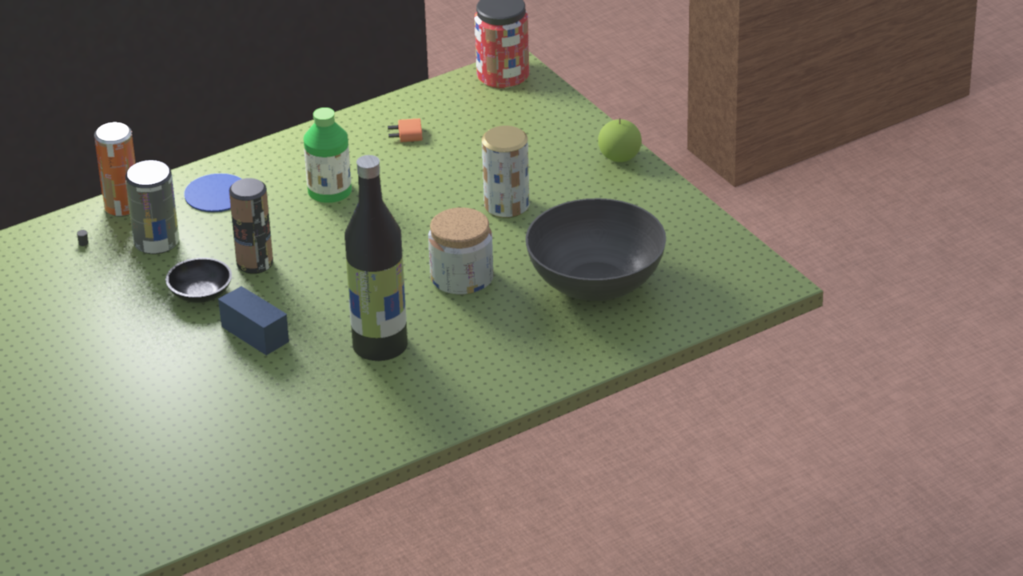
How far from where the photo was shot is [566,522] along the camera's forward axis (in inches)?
191.00

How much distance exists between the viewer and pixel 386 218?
375.4 centimetres

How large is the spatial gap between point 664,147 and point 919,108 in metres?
0.534

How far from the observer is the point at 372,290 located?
3.793 m

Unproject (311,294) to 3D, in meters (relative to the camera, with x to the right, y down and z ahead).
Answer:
(-0.281, 0.010, 3.990)

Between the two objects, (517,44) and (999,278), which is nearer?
(517,44)

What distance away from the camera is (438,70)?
6.020m

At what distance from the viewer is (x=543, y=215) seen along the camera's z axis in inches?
157.69

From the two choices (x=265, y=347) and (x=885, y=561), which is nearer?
(x=265, y=347)

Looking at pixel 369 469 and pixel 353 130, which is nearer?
pixel 369 469

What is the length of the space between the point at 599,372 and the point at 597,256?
257 millimetres

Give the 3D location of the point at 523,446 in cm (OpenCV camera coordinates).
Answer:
(2.0, 27.8, 501.8)

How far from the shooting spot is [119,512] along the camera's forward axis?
11.898 ft

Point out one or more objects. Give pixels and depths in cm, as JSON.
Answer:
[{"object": "plug", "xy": [407, 130], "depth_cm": 428.3}, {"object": "bottle", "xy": [327, 158], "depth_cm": 412.4}]

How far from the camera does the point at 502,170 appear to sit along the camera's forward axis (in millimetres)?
4074

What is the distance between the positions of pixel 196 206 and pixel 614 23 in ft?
7.064

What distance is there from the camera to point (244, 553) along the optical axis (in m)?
4.810

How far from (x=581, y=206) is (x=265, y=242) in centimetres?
44.9
